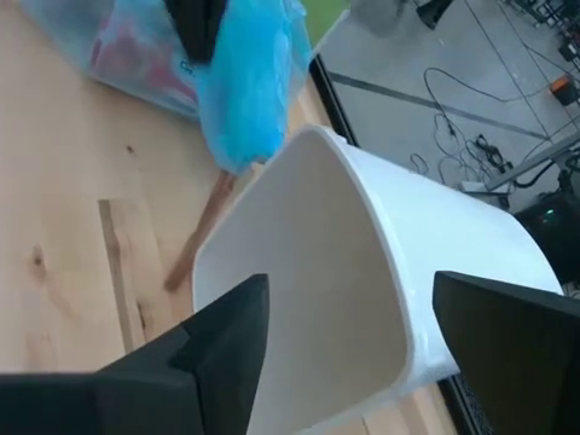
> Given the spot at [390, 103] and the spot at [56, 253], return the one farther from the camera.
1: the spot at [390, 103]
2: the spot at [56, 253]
1
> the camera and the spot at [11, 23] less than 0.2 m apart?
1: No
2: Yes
1
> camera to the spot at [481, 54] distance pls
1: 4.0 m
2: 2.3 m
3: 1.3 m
1
